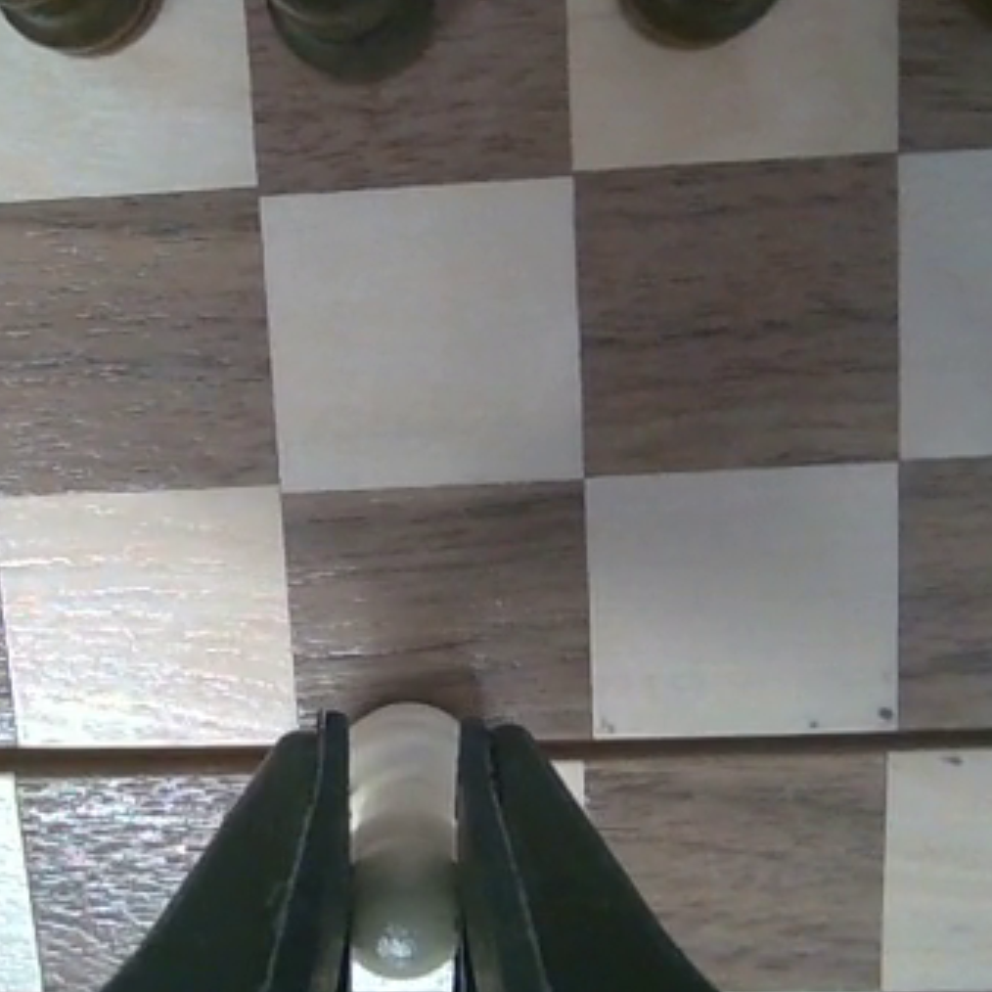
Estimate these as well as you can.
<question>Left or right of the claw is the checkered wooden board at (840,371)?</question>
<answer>Confirmed: right.</answer>
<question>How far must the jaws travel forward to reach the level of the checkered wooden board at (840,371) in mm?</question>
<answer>Around 30mm forward.</answer>
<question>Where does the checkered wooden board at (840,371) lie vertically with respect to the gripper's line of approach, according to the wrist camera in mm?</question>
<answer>Should be 24mm up.</answer>
